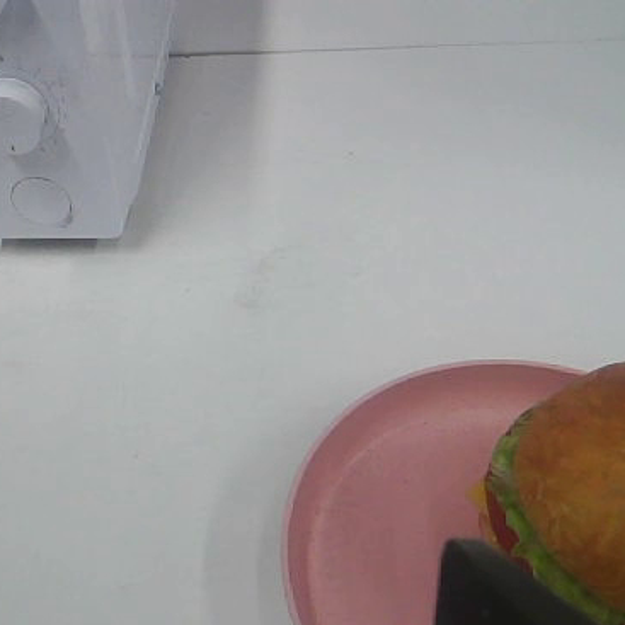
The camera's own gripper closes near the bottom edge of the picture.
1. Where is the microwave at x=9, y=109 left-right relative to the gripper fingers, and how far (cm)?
8.8 cm to the left
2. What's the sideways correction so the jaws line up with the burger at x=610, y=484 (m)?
0.137 m to the right
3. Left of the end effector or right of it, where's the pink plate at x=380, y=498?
right
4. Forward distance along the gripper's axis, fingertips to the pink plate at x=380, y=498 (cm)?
about 24.7 cm
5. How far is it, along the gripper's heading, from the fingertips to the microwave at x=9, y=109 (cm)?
about 36.7 cm
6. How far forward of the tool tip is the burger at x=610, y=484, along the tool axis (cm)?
about 14.0 cm
